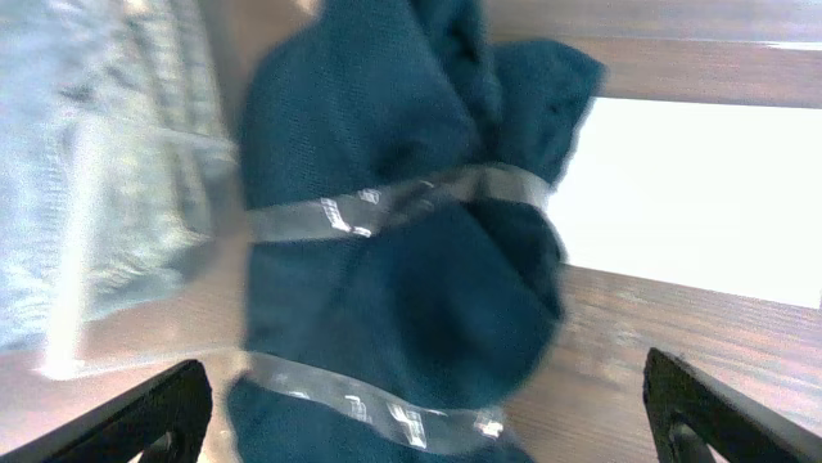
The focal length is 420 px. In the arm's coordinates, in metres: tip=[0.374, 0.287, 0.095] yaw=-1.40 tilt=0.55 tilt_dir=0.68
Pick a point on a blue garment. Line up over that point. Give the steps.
Blue garment: at (418, 308)
Going straight down, the gripper lands at: (429, 358)
Error right in the picture ≈ -0.005 m
Error up in the picture ≈ 0.014 m
Picture right, in the arm's axes = (cos(yaw), sin(yaw)) = (cos(-1.40), sin(-1.40)) = (0.170, -0.985)
Picture up, in the arm's axes = (-sin(yaw), cos(yaw)) = (0.985, 0.170)
Move = error right · picture right + error up · picture up = -0.005 · (0.170, -0.985) + 0.014 · (0.985, 0.170) = (0.013, 0.007) m
Goal = tip + move = (0.374, 0.287) + (0.013, 0.007) = (0.387, 0.294) m
Length of the move = √(0.013² + 0.007²) = 0.015 m
Lined up before the move (within 0.02 m)? 0.015 < 0.02, so yes
